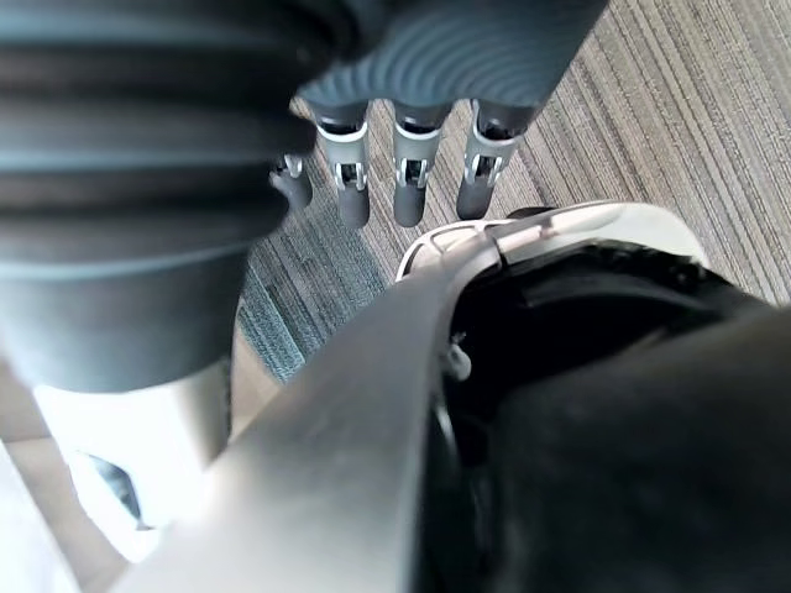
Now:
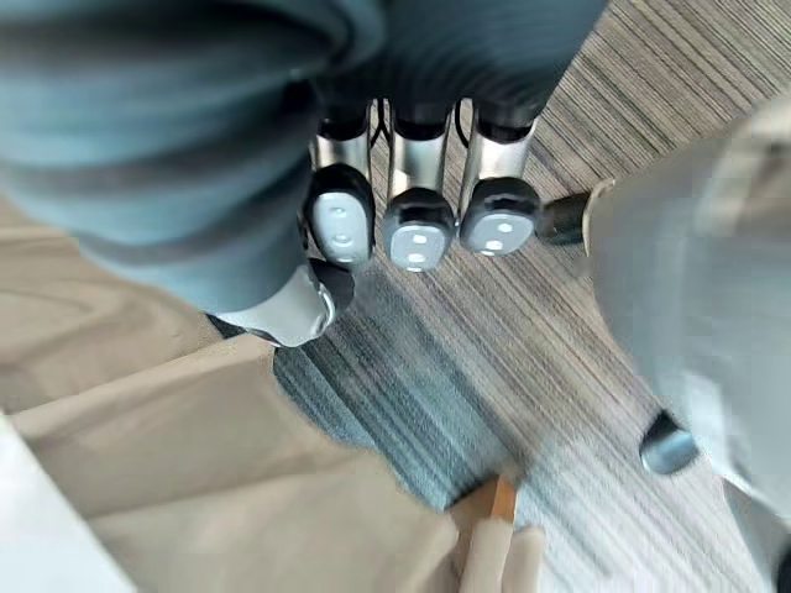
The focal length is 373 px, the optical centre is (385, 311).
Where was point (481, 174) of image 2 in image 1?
moved
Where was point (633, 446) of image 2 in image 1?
hidden
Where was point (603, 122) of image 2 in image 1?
[583, 140]
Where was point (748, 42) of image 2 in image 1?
[735, 96]
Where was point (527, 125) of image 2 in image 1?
on the gripper
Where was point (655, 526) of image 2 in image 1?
hidden
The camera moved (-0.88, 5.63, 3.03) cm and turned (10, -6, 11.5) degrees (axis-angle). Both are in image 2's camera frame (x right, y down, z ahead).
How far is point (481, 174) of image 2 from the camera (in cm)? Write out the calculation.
Same point in image 1: it moved, so can't triangulate
Estimated depth ~ 10.4 cm
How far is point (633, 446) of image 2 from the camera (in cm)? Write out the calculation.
Same point in image 1: hidden, so can't triangulate
Estimated depth ~ 57.2 cm
